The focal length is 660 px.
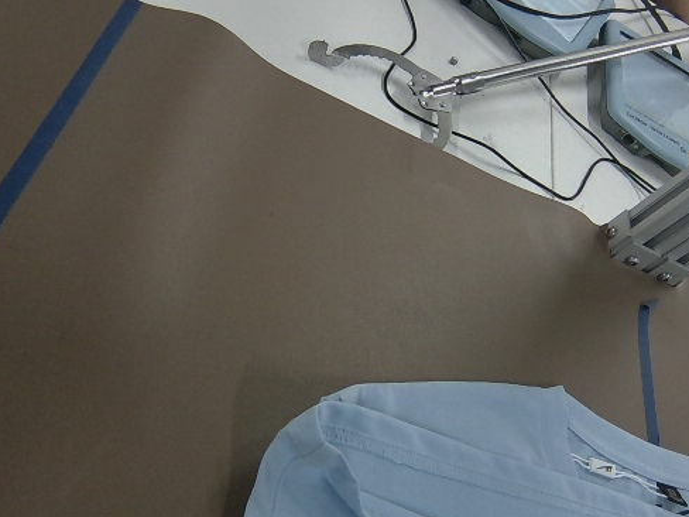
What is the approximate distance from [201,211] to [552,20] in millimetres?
615

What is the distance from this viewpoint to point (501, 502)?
13.34 inches

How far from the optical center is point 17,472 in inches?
10.12

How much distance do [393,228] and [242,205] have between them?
0.316 ft

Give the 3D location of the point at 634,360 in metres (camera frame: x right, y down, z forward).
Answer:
(0.198, 0.070, 0.440)

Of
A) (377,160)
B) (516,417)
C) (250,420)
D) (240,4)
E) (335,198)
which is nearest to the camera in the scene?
(250,420)

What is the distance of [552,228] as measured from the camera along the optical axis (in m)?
0.473

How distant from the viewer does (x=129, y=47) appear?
39.2cm

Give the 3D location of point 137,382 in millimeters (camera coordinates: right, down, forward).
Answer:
(-92, 55, 294)

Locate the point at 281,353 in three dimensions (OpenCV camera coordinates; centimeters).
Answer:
(-3.2, 4.8, 33.1)

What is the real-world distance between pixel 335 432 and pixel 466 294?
0.444ft

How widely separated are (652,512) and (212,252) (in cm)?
29.6

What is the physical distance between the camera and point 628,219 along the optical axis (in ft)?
1.547

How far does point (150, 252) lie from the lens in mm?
330

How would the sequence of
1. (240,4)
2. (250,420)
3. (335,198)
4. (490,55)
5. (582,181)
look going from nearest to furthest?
(250,420) → (335,198) → (240,4) → (582,181) → (490,55)

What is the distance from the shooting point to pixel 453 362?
0.374 metres

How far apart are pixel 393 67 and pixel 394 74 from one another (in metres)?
0.011

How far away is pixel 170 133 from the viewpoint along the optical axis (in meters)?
0.373

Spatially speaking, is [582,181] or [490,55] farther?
[490,55]

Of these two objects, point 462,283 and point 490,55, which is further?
point 490,55

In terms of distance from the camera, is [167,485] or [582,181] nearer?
[167,485]

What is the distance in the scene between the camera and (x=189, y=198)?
1.168ft

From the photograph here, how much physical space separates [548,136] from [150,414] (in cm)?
57.6
